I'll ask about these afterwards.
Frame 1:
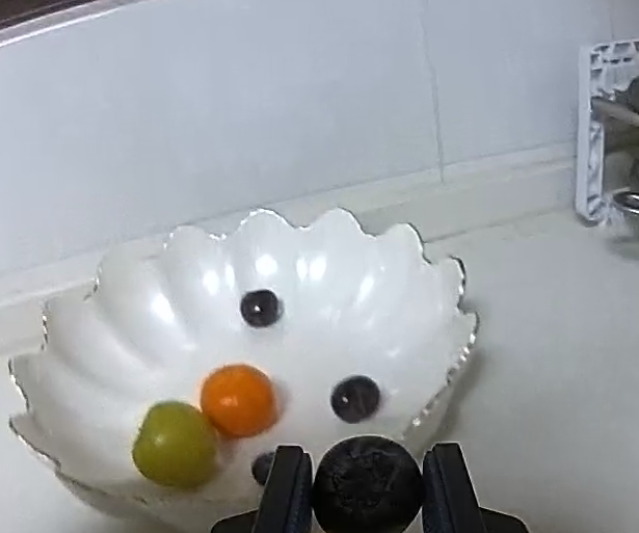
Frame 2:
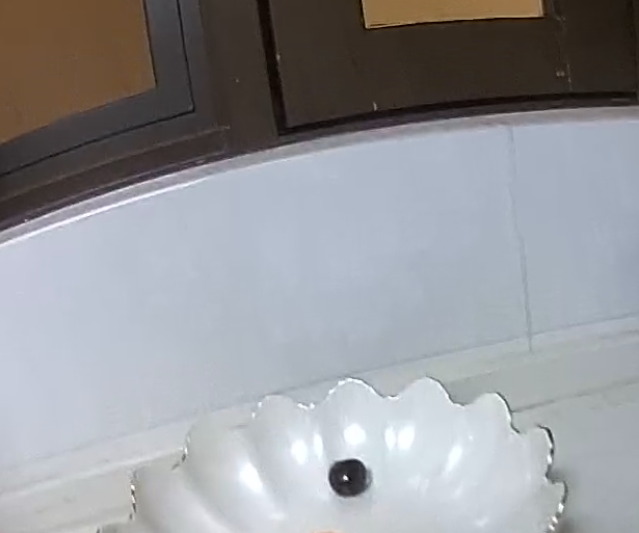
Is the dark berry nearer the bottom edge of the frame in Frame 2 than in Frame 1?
yes
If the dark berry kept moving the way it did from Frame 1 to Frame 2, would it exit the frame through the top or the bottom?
the bottom
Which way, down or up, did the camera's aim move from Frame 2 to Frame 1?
down
